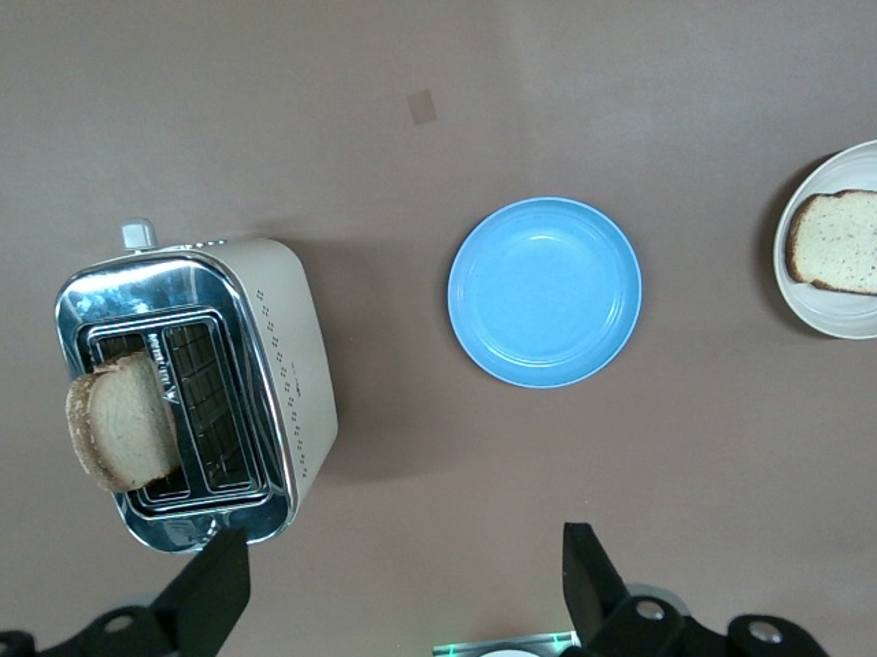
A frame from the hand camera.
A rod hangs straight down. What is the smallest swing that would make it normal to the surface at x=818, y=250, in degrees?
1

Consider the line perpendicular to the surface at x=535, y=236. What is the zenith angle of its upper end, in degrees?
6

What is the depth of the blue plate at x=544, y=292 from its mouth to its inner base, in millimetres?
13

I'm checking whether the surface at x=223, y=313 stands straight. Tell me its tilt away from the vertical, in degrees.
82

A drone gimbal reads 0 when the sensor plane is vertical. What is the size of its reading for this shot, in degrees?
77

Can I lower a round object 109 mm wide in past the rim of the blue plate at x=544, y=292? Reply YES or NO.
YES

